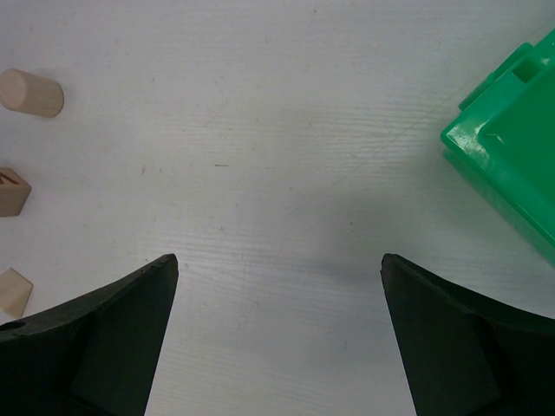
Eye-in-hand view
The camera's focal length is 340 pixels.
Pushing the tan cube at pixel (14, 188) from its right side in the image, would it travel toward the middle or the edge of the photo?
A: the edge
B: the middle
A
If a rail moved the gripper sideways until it reached the tan cube at pixel (14, 188), would it carry the gripper left or right in the camera image?
A: right
B: left
B
For someone behind the camera facing the same way, is the tan wooden cylinder at pixel (28, 93) on their left-hand side?
A: yes
B: no
A
